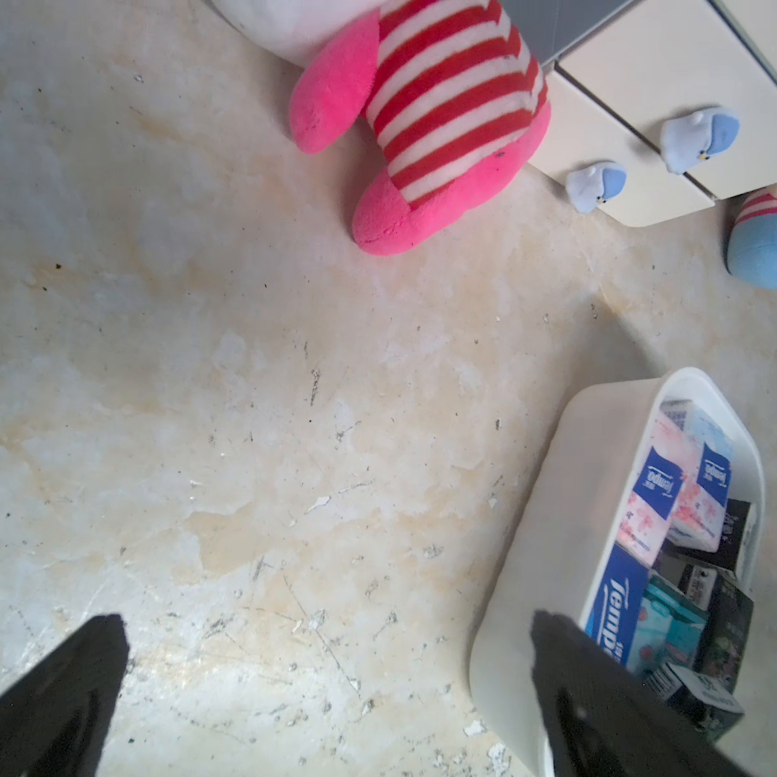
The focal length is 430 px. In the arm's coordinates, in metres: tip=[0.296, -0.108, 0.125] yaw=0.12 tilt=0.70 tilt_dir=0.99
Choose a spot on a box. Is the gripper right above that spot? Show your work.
Box: pixel (695, 694)
Going straight down, the gripper lands at: (217, 522)
Offset right in the picture ≈ 0.224 m
Offset up in the picture ≈ -0.090 m
Picture right, in the arm's axes = (cos(yaw), sin(yaw)) = (cos(0.12), sin(0.12)) = (0.993, 0.120)
Picture up, in the arm's axes = (-sin(yaw), cos(yaw)) = (-0.120, 0.993)
Move = offset right × picture right + offset up × picture up = 0.224 × (0.993, 0.120) + (-0.090) × (-0.120, 0.993) = (0.233, -0.062) m
Target = tip + move = (0.296, -0.108) + (0.233, -0.062) = (0.529, -0.170) m
Distance to move = √(0.233² + (-0.062)²) = 0.241 m
Lined up (within 0.02 m)? 0.241 ≥ 0.02, so no
